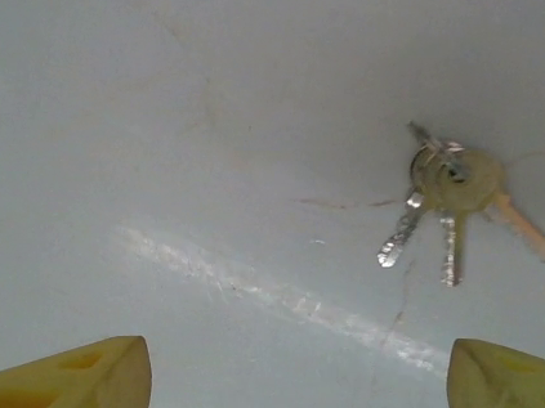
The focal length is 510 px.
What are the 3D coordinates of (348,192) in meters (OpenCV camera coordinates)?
(0.022, -0.003, 0.143)

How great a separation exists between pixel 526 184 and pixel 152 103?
0.110m

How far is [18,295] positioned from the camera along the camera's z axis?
19.1cm

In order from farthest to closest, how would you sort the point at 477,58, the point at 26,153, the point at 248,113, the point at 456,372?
the point at 26,153, the point at 248,113, the point at 477,58, the point at 456,372

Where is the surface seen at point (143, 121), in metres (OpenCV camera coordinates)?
(-0.040, -0.026, 0.158)

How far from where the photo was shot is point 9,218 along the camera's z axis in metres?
0.184

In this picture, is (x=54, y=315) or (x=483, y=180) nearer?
(x=483, y=180)

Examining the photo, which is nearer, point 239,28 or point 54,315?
point 239,28

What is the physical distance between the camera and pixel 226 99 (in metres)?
0.148

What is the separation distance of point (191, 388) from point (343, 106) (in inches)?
4.28

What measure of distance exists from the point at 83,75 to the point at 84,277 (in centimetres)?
6.9

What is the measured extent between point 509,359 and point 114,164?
12.9 cm

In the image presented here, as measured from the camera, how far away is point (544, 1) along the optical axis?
11.7cm

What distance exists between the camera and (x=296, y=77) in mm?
140

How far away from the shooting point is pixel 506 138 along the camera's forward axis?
0.417 feet

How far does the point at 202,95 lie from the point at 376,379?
0.329 ft

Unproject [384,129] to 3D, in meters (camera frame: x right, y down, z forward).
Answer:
(0.031, -0.020, 0.136)

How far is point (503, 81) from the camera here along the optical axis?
124 mm

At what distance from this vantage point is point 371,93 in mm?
135

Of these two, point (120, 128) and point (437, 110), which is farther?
point (120, 128)

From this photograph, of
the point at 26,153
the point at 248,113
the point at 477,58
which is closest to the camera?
the point at 477,58

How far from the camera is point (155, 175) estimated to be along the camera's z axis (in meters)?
0.161

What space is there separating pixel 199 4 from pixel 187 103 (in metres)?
0.029
